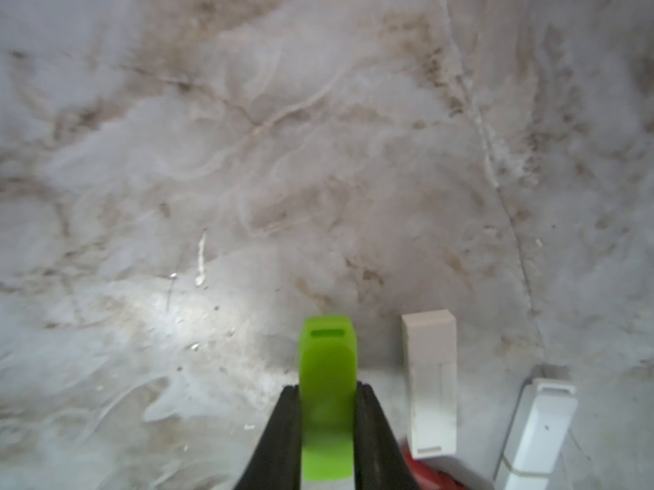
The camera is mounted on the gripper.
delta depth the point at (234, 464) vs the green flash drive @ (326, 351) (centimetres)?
Roughly 3.5 cm.

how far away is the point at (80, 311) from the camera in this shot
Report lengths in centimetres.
Roughly 10.0 cm.

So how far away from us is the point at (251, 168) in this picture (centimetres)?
Roughly 9.0 cm.

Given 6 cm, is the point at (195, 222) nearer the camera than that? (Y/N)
N.

